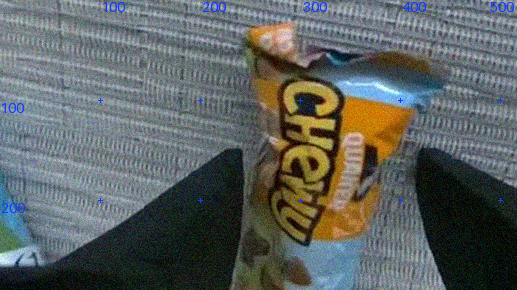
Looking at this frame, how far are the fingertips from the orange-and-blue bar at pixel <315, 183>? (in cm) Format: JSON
{"value_cm": 2.0}

